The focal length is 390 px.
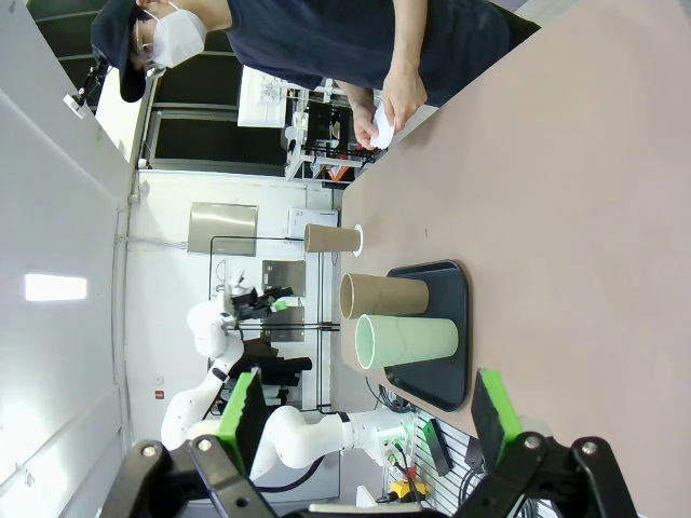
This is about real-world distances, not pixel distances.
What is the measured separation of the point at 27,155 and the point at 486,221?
293.8 cm

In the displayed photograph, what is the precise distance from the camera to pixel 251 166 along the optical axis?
4.56 meters

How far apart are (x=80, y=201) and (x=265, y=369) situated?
2.62 meters

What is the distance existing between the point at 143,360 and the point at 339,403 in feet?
7.86

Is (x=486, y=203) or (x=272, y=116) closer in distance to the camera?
(x=486, y=203)

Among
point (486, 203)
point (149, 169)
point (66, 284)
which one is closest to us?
point (486, 203)

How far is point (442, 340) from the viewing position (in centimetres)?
62.2

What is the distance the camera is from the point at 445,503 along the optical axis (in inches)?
34.23

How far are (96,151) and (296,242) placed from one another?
253.5 centimetres

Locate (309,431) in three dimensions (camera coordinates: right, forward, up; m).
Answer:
(-0.104, 0.998, -0.435)

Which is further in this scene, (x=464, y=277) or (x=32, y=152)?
(x=32, y=152)

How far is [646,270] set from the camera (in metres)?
0.30

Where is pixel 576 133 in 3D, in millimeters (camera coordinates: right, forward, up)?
(276, 390, 167)

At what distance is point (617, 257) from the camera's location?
1.120 feet

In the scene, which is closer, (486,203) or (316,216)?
(486,203)

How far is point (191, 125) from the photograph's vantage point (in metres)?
4.45

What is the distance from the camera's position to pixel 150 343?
13.563 ft

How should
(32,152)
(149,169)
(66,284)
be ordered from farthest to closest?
(149,169), (66,284), (32,152)

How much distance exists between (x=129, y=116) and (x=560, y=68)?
4.67 m

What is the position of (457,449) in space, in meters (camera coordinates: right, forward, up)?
(0.270, 0.860, -0.436)

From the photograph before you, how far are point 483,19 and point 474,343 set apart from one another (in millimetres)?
629

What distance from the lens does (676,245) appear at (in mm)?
269

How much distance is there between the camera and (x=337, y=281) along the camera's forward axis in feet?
15.20
